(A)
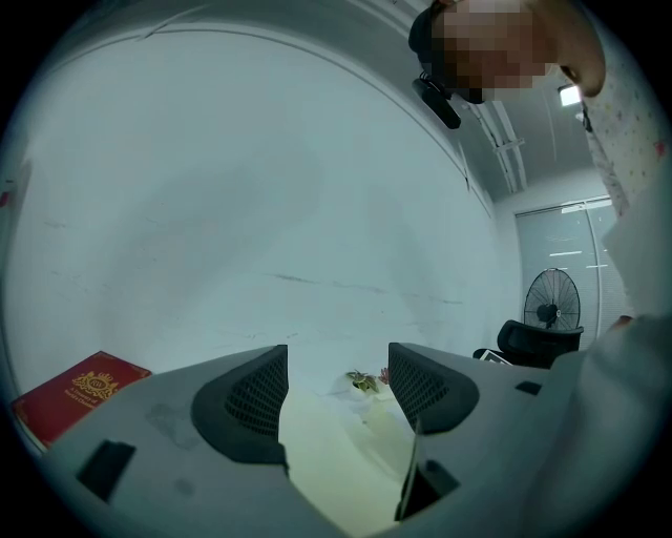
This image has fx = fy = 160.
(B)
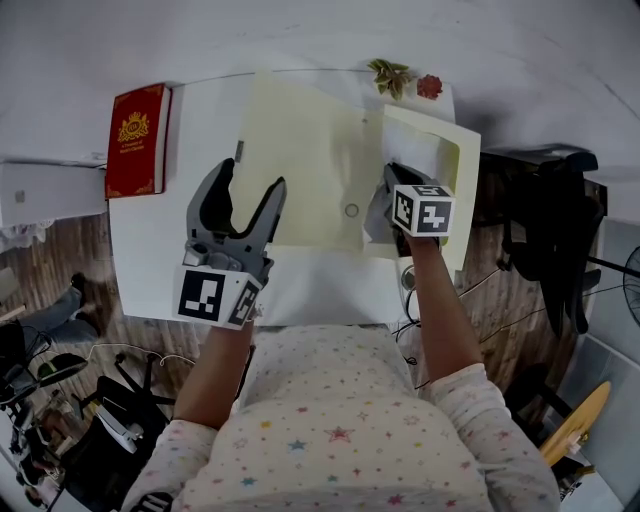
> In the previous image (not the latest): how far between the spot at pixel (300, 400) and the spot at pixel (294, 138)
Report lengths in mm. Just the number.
705
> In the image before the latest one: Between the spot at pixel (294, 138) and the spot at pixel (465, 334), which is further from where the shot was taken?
spot at pixel (465, 334)
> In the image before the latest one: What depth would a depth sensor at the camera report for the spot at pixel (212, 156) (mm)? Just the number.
266
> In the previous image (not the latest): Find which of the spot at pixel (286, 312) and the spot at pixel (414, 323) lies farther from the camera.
spot at pixel (414, 323)
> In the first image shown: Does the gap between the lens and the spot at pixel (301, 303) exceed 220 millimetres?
Yes.
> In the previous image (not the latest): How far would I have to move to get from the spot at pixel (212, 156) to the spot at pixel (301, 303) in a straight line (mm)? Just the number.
414
